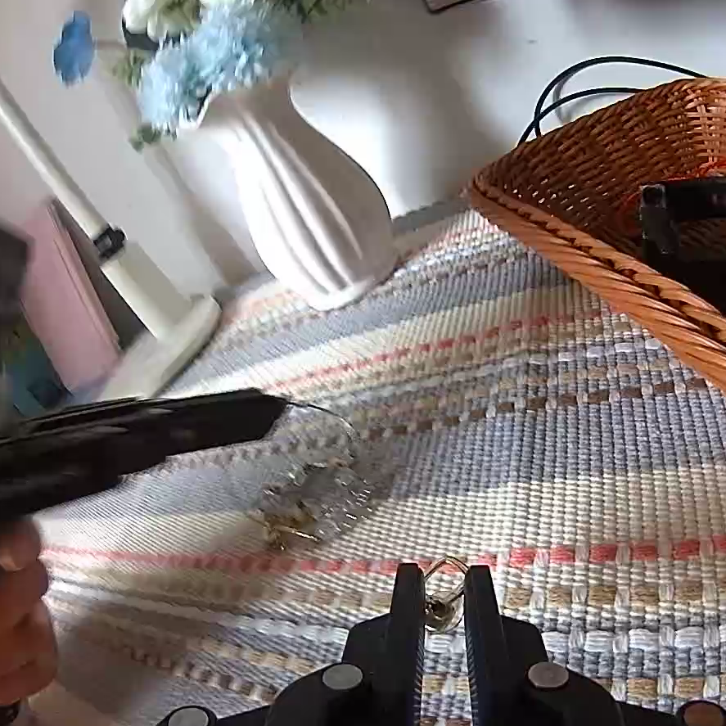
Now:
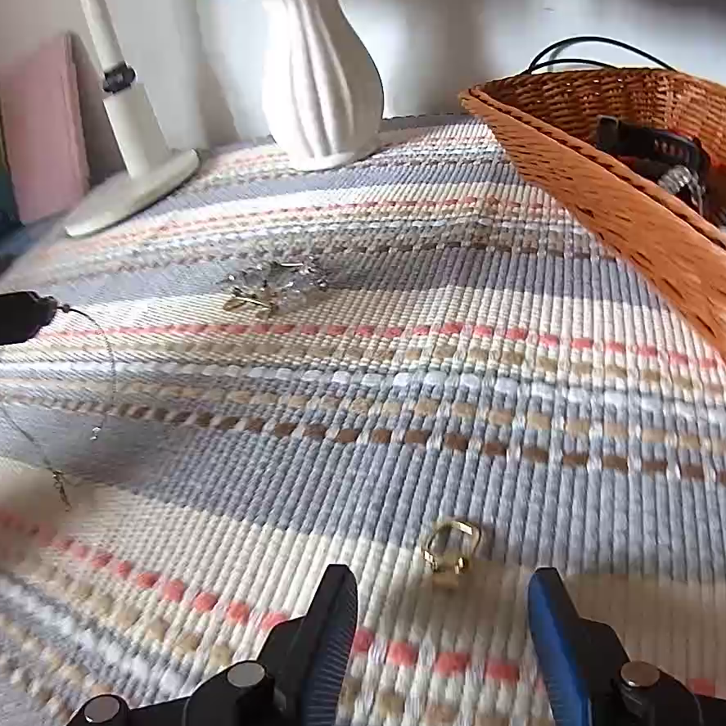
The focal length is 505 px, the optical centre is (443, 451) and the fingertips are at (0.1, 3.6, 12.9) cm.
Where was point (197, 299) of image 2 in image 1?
[238, 517]
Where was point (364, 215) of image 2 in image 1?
[397, 372]
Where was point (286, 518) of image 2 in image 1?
out of view
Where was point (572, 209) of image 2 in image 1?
[637, 316]
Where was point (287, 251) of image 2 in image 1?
[321, 440]
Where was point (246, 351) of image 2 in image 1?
[298, 600]
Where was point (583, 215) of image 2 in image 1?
[651, 330]
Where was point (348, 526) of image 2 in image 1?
out of view
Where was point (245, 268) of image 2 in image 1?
[280, 475]
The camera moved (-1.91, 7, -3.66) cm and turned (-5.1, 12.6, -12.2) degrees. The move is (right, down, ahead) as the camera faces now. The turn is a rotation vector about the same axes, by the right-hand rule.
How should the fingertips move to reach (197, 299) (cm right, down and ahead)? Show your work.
In image 1: (238, 517)
Lens distortion: too large to triangulate
Depth by eye: about 24.6 cm
Right of the camera: about -13.6 cm
Down from the camera: about -8.4 cm
From the fingertips = (right, down, depth) - fingertips = (-13.6, -8.4, 24.6) - (0.1, 3.6, 12.9) = (-13.7, -12.0, 11.7) cm
Would the fingertips close on that exact spot? no
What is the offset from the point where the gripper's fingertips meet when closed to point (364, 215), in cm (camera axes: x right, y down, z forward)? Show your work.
In image 1: (397, 372)
Lens distortion: too large to triangulate
Depth by eye: about 27.9 cm
Right of the camera: about -4.8 cm
Down from the camera: about -14.3 cm
From the fingertips = (right, down, depth) - fingertips = (-4.8, -14.3, 27.9) - (0.1, 3.6, 12.9) = (-4.9, -17.9, 15.0) cm
Would the fingertips close on that exact spot? no
